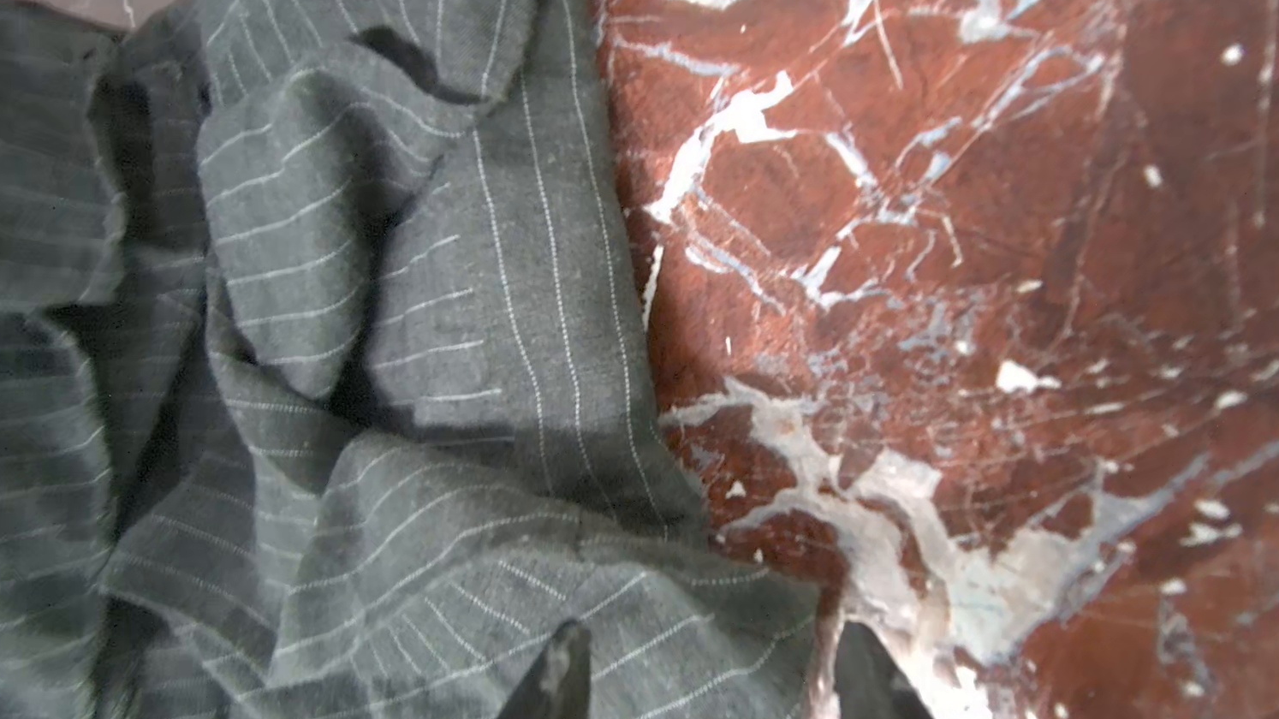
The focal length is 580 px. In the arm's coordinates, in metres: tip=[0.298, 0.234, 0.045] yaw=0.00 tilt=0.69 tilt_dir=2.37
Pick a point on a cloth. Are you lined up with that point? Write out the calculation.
Cloth: at (284, 451)
Where the gripper would land if it went straight down: (746, 602)
Error right in the image ≈ -0.137 m
Error up in the image ≈ 0.015 m
Image right, in the arm's axes = (cos(yaw), sin(yaw)) = (cos(0.00), sin(0.00)) = (1.000, 0.000)
Image up, in the arm's axes = (-sin(yaw), cos(yaw)) = (0.000, 1.000)
Move = error right × image right + error up × image up = -0.137 × (1.000, 0.000) + 0.015 × (0.000, 1.000) = (-0.137, 0.015) m
New position = tip + move = (0.298, 0.234) + (-0.137, 0.015) = (0.161, 0.249) m
Length of the move = √((-0.137)² + 0.015²) = 0.138 m
Lined up (within 0.02 m)? 0.138 ≥ 0.02, so no
